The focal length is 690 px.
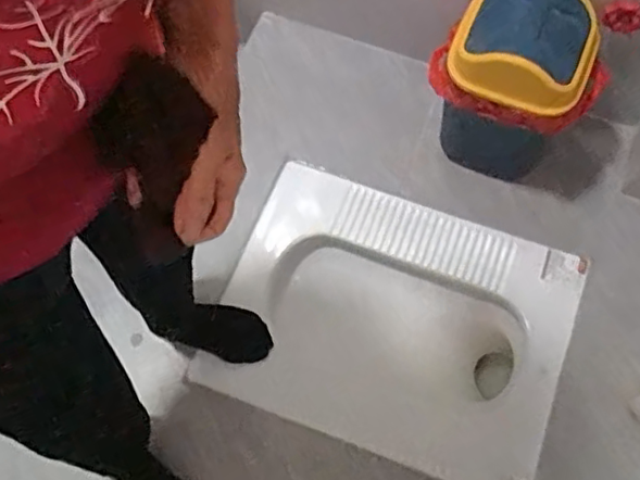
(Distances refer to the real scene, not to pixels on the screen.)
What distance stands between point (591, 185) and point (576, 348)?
0.300m

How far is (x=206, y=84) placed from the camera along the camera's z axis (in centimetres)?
40.8

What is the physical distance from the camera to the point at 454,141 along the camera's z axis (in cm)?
130.8

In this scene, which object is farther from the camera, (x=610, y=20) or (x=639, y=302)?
(x=639, y=302)

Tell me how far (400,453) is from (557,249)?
0.445 metres

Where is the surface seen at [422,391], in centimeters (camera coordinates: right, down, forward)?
(17.8, 26.4, 119.2)

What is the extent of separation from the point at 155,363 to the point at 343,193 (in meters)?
0.439

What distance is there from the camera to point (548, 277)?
1.177 m

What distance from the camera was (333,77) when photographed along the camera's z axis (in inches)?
53.71

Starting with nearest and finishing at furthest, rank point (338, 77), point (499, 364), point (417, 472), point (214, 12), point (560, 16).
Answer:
point (214, 12), point (560, 16), point (417, 472), point (499, 364), point (338, 77)

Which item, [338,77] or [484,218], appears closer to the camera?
[484,218]

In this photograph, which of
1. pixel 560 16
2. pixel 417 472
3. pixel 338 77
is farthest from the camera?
pixel 338 77

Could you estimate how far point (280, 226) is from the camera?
125.1cm

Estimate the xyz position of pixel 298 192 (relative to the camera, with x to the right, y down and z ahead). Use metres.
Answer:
(-0.039, -0.087, 1.260)

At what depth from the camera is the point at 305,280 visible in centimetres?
125.8

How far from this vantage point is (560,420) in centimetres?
113.3

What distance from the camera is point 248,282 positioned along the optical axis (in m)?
1.213

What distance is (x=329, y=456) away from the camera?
1108 mm

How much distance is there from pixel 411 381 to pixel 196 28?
910 mm

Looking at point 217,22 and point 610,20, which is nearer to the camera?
point 217,22

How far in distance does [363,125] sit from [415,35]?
20.3cm

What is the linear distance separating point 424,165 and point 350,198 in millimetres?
152

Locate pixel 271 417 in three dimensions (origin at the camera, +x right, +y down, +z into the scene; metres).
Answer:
(-0.080, 0.292, 1.136)
